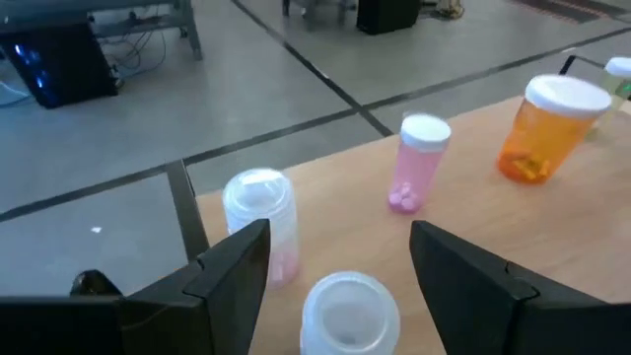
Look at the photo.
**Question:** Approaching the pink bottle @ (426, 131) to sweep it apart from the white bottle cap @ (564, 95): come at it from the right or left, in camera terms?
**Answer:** right

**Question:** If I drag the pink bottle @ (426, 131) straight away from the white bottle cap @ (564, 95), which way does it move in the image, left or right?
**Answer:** left

